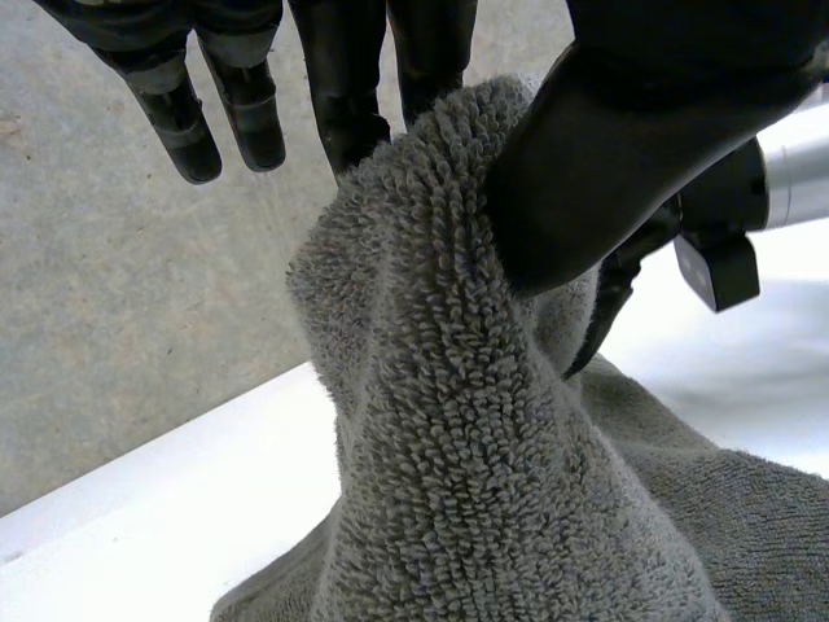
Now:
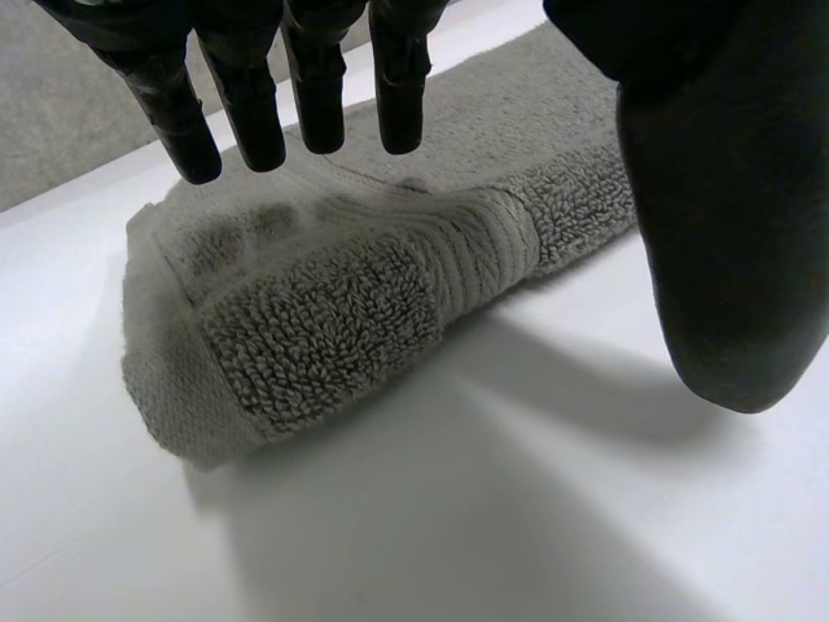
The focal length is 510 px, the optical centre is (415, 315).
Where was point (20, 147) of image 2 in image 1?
[88, 433]
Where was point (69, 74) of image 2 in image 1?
[136, 376]
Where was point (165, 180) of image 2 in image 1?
[202, 486]
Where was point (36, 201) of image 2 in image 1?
[92, 478]
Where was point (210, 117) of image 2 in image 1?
[239, 398]
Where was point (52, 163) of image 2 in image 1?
[110, 443]
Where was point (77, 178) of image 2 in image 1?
[127, 453]
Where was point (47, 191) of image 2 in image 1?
[101, 465]
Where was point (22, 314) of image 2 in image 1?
out of view
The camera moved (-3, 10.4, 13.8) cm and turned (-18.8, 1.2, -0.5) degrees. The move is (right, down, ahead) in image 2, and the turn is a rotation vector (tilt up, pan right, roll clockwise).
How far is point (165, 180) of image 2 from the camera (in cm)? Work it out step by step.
Same point in image 1: (202, 486)
Lens distortion: small
With the camera's turn undone = (202, 486) rotated by (18.8, -1.2, 0.5) degrees = (200, 312)
Disparity in y = 312 - 180 = 132 px
Pixels from centre = 312 - 315 = -3 px
Depth = (focal length * move down - pixels from centre * move ahead) / disparity = (510 * 10.4 - (-3) * 13.8) / 132 = (5304 - (-41.4)) / 132 = 5345.4 / 132 = 40.5 cm
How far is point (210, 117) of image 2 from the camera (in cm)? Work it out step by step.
Same point in image 1: (239, 398)
Lens distortion: small
With the camera's turn undone = (239, 398) rotated by (18.8, -1.2, 0.5) degrees = (227, 228)
Disparity in y = 228 - 117 = 111 px
Pixels from centre = 228 - 315 = -87 px
Depth = (focal length * move down - pixels from centre * move ahead) / disparity = (510 * 10.4 - (-87) * 13.8) / 111 = (5304 - (-1200.6)) / 111 = 6504.6 / 111 = 58.6 cm
